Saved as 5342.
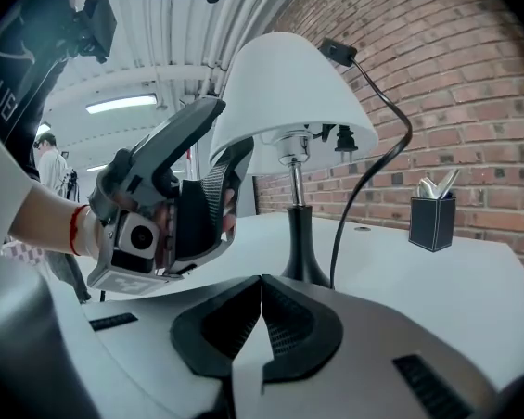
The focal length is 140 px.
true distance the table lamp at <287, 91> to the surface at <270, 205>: 1143 mm.
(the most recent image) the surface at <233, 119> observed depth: 105 mm.
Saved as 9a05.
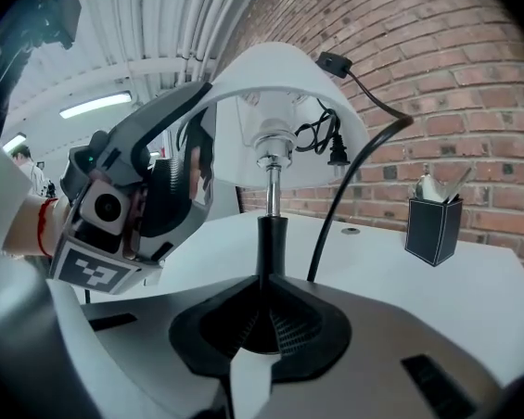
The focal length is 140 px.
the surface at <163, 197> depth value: 90 mm.
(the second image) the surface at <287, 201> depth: 788 mm.
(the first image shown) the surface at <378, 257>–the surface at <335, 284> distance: 145 mm.
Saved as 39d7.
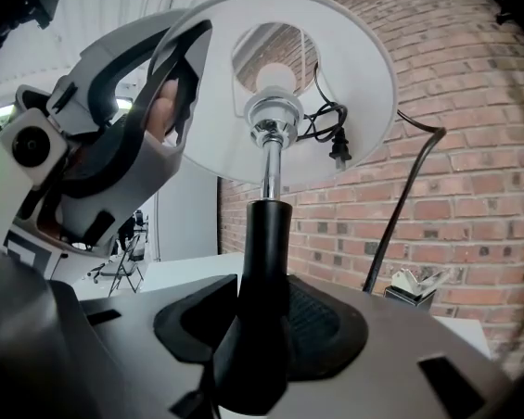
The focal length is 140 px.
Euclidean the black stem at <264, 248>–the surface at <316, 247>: 496 mm.
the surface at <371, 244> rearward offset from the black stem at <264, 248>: 268 mm.
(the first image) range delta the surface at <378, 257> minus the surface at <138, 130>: -2343 mm.
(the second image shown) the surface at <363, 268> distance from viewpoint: 233 mm.
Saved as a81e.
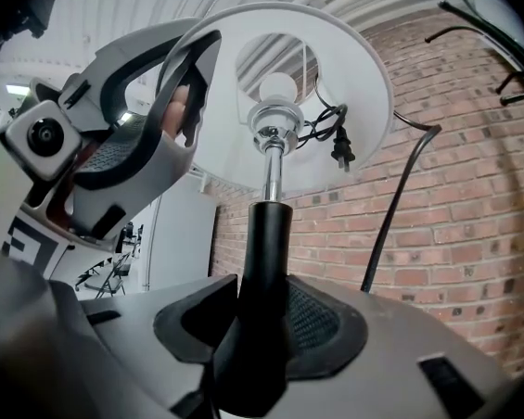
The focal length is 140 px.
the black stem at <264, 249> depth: 100 mm.
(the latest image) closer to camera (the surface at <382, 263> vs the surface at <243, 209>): The surface at <382, 263>.
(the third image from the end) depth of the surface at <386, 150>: 316 mm.
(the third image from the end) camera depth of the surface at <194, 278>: 295 mm.
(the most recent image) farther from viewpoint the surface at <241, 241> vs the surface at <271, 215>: The surface at <241, 241>.
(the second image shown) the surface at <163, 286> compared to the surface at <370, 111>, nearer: The surface at <163, 286>.
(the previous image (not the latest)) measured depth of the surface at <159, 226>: 916 mm.
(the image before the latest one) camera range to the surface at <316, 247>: 528 mm.
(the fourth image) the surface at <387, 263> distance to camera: 340 mm.
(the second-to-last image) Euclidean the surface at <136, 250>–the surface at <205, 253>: 2441 mm.
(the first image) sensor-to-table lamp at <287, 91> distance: 86 mm.
